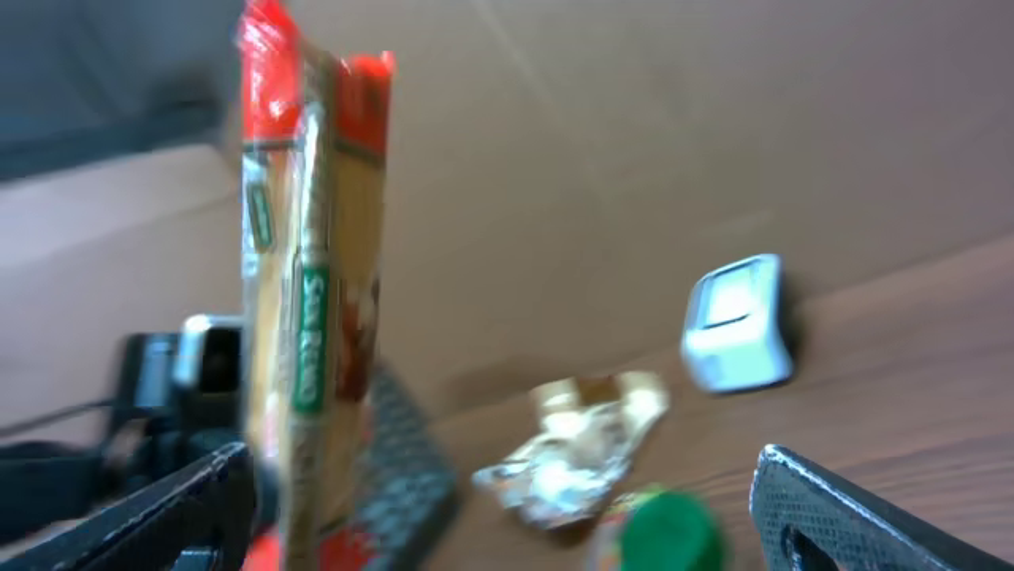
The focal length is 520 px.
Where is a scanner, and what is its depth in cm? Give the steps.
Pixel: (737, 324)
Opposite edges: (685, 330), (780, 320)
Apparent size = sqrt((780 - 685)^2 + (330 - 320)^2) = 96 px
Actual size: about 9.2 cm
Depth = focal length * actual size / apparent size = 520 * 9.2 / 96 = 49.8 cm
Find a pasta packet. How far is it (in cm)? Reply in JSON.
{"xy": [309, 272], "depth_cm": 22.6}
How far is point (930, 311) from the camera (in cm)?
45.0
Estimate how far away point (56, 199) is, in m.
0.942
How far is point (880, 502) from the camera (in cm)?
7.0
